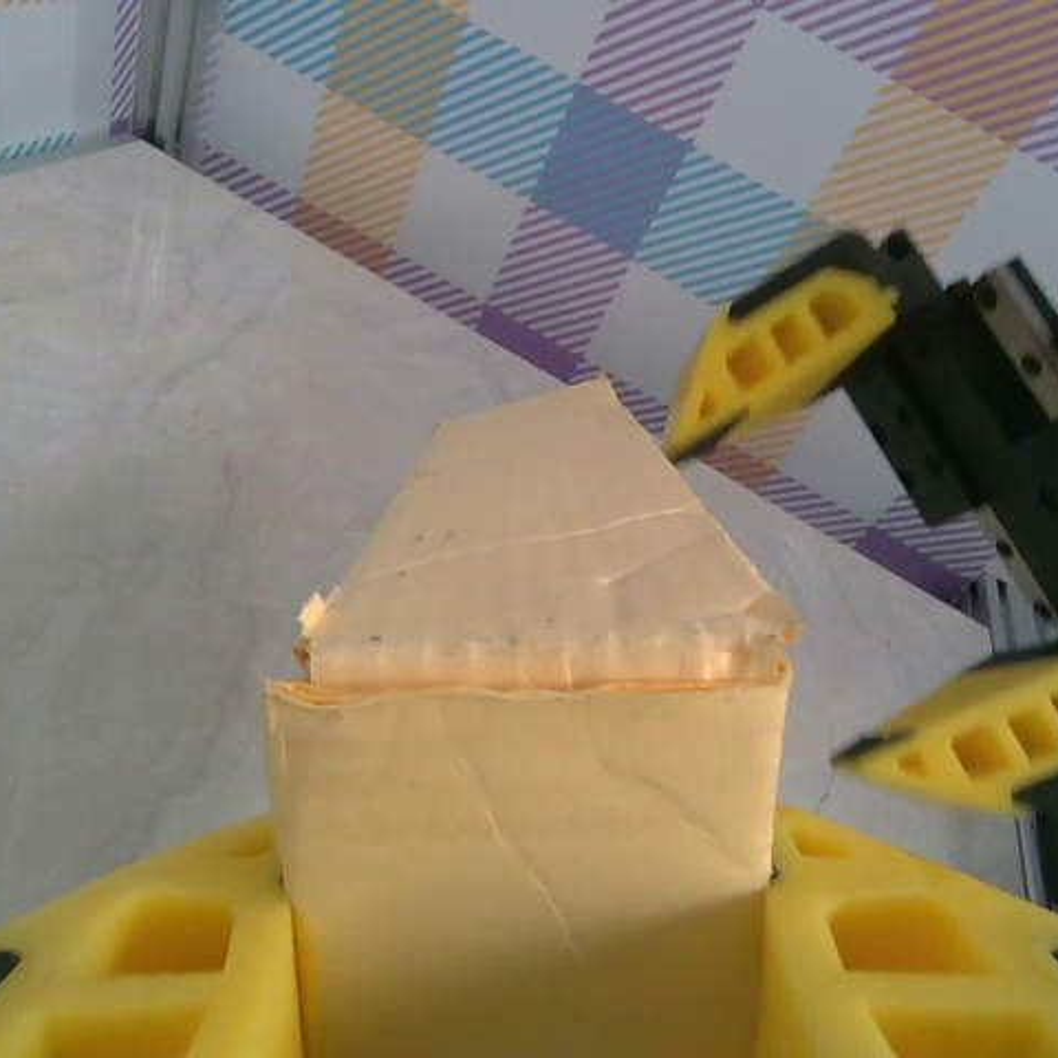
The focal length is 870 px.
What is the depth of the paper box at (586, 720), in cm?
6.6
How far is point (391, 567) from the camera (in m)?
0.082
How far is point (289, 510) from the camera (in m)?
0.427
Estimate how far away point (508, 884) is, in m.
0.066
